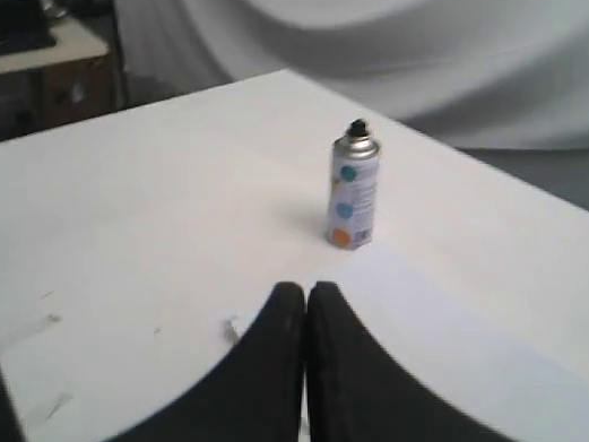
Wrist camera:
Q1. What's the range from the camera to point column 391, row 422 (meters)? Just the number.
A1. 0.066

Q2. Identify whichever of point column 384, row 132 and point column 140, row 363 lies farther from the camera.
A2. point column 384, row 132

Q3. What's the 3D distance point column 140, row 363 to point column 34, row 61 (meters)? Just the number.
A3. 1.123

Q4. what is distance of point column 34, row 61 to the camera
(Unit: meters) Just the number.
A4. 1.405

